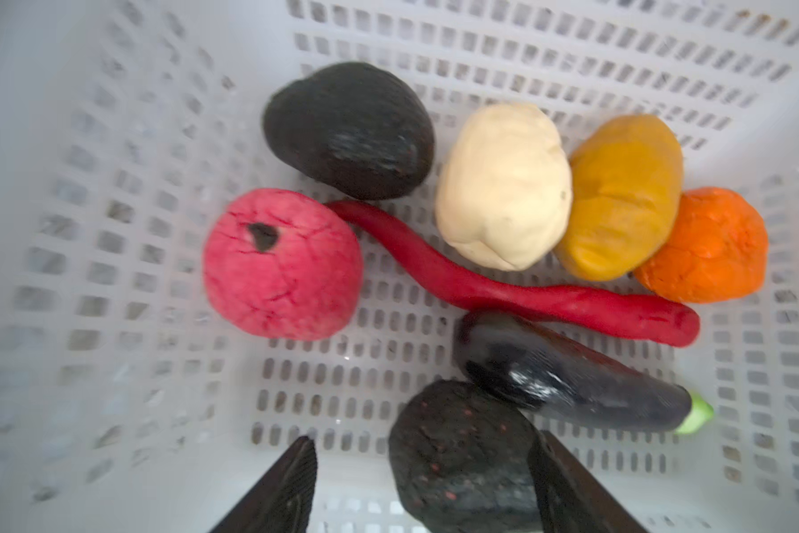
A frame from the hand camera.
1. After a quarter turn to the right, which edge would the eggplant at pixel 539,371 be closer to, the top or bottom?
bottom
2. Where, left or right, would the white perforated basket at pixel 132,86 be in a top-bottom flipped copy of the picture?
left
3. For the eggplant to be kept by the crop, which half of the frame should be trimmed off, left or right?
left
